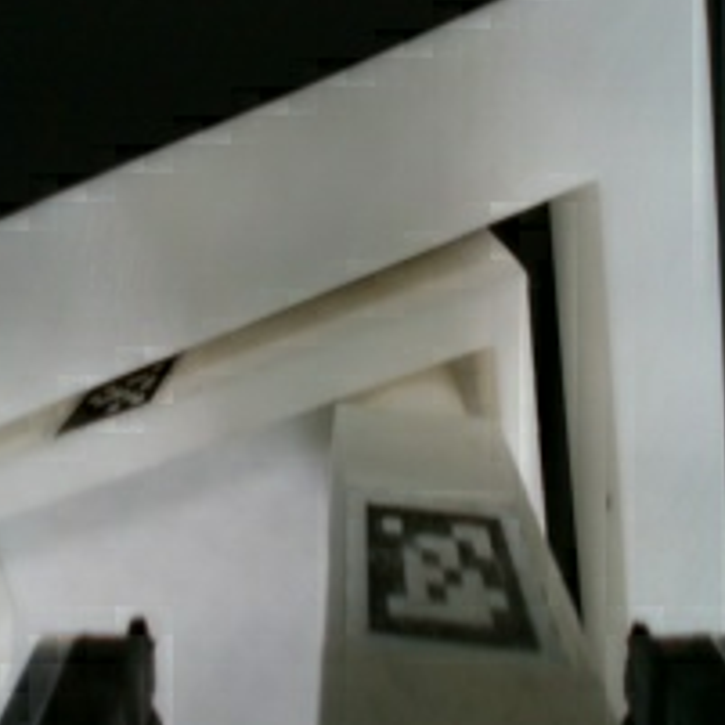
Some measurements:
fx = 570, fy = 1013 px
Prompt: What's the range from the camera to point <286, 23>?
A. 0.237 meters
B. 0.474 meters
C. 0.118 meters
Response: C. 0.118 meters

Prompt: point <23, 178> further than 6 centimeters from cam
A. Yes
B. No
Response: A. Yes

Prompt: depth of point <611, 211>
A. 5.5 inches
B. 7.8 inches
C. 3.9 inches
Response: C. 3.9 inches

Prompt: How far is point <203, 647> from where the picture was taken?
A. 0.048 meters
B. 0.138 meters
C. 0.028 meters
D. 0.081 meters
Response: B. 0.138 meters

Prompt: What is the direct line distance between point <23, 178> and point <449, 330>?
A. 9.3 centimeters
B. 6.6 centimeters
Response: A. 9.3 centimeters

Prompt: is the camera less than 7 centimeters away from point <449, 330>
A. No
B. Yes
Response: A. No

